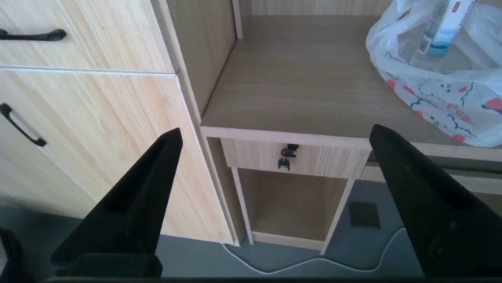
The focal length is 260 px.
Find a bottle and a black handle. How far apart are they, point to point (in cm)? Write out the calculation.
Bottle: at (429, 48), depth ≈ 48.3 cm
Black handle: at (56, 34), depth ≈ 36.0 cm
Difference across the image ≈ 61.3 cm
Depth difference = 48.3 - 36.0 = 12.3 cm
Straight-line distance = sqrt(difference across the image^2 + depth difference^2) = sqrt(61.3^2 + 12.3^2) = 62.5 cm
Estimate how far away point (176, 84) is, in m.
0.404
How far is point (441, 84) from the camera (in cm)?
40.2
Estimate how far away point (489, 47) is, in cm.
47.0
